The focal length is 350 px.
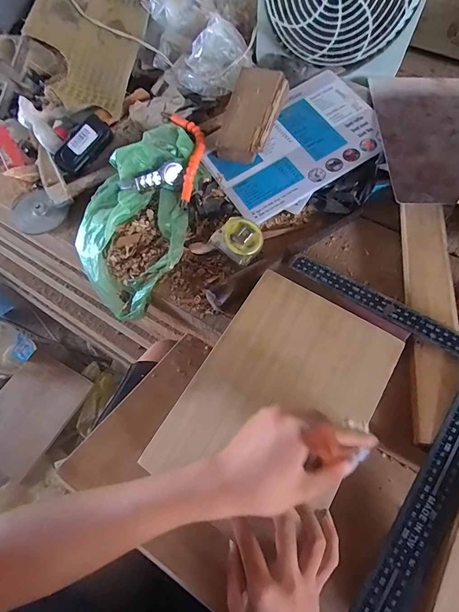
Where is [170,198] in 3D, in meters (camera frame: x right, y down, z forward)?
(-0.094, -0.174, 0.560)

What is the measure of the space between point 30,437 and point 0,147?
2.654 ft

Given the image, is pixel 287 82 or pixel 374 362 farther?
pixel 287 82

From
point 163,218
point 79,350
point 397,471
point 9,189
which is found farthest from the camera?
point 79,350

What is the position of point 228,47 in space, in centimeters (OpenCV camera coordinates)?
(-0.1, -47.6, 64.0)

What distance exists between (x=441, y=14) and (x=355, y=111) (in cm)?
46.4

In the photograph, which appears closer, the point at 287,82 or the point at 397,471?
the point at 397,471

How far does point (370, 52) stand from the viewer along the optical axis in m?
0.636

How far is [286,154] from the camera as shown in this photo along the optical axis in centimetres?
58.6

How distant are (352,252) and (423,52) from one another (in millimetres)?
767

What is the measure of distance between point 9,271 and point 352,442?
1.102 meters

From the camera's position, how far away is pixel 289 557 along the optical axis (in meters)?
0.317

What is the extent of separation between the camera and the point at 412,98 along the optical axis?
24.75 inches

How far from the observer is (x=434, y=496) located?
36.0 centimetres

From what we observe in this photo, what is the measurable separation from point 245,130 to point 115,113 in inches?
10.01

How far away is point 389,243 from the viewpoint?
547 mm

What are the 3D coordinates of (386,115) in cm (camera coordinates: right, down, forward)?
(27.5, -33.4, 60.8)

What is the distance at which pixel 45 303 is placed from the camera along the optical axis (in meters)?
1.058

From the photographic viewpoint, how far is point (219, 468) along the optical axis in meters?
0.309

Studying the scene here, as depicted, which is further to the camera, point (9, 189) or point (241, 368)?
point (9, 189)

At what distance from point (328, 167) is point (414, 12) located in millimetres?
306

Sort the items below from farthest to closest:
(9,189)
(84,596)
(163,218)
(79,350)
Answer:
(79,350), (9,189), (163,218), (84,596)

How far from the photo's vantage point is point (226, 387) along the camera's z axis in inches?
16.08
